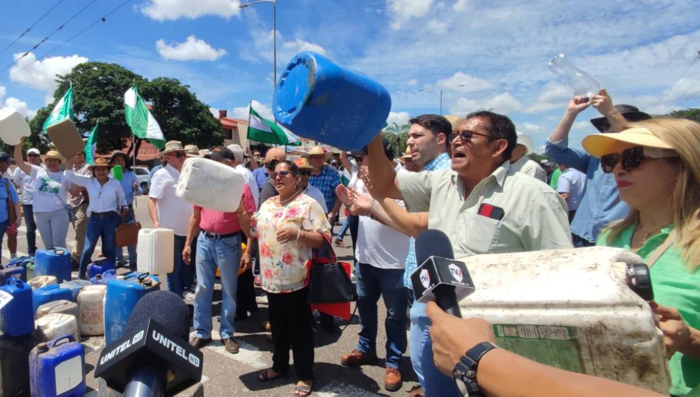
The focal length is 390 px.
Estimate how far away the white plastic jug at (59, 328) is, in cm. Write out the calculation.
Opposite edges: (35, 327), (78, 326)
Physical span: about 38.7 cm
Span in pixels = sqrt((78 - 35)^2 + (327 - 326)^2) = 43 px
Depth = focal length * physical span / span in pixels = 390 * 38.7 / 43 = 351.0 cm
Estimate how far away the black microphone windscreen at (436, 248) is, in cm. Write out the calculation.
Opposite edges: (415, 253), (451, 245)
Physical span: about 12.6 cm
Span in pixels = sqrt((451 - 415)^2 + (253 - 245)^2) = 37 px
Depth = focal length * physical span / span in pixels = 390 * 12.6 / 37 = 132.8 cm
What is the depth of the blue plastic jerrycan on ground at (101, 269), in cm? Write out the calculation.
Opposite edges: (86, 273), (115, 269)
Physical span: about 41.3 cm
Span in pixels = sqrt((115 - 86)^2 + (273 - 269)^2) = 29 px
Depth = focal length * physical span / span in pixels = 390 * 41.3 / 29 = 555.4 cm
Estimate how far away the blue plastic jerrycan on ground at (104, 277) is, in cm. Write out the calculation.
Opposite edges: (90, 281), (116, 272)
Physical span: about 32.7 cm
Span in pixels = sqrt((116 - 90)^2 + (281 - 272)^2) = 28 px
Depth = focal length * physical span / span in pixels = 390 * 32.7 / 28 = 455.5 cm
